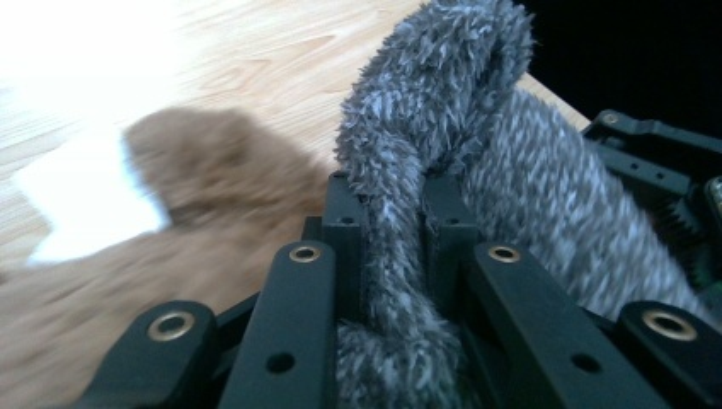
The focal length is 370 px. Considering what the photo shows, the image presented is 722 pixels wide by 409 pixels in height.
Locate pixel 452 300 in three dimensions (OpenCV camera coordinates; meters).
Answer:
(0.021, 0.023, 0.087)

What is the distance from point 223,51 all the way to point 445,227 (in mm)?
270

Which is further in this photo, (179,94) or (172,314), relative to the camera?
(179,94)

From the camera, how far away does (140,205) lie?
8.11 inches

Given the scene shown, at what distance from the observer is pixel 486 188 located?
0.115m

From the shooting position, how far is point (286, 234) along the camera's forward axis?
216mm

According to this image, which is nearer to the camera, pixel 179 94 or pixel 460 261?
pixel 460 261

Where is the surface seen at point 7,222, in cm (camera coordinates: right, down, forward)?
(-17.8, 0.9, 18.5)

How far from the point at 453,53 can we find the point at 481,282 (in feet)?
0.205

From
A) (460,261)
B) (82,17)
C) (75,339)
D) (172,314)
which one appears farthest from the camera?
(82,17)

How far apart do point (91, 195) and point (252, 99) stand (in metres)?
0.119

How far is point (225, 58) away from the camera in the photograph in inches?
11.15

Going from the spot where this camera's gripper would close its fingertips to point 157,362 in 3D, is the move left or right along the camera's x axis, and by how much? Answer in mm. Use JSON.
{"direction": "left", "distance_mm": 34}

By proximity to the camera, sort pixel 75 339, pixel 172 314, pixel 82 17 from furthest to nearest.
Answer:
pixel 82 17
pixel 75 339
pixel 172 314

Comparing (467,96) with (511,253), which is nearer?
(511,253)

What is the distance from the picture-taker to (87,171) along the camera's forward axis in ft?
0.686

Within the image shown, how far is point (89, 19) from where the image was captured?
10.66 inches

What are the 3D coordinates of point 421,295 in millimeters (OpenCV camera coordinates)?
(14, 21, 86)

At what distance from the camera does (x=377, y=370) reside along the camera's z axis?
0.257ft

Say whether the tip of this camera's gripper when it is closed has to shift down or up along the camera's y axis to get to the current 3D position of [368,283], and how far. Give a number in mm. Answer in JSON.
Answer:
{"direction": "down", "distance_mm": 24}

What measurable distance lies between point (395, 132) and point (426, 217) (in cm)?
2.7

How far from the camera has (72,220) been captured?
0.193 meters

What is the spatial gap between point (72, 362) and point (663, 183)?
0.267m

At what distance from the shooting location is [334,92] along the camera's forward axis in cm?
29.2

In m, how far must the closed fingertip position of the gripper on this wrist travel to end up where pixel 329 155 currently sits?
0.153

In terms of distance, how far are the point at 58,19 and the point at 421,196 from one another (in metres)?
0.314

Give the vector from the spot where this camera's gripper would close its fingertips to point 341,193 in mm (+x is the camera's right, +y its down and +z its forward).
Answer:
(-10, 2, -11)
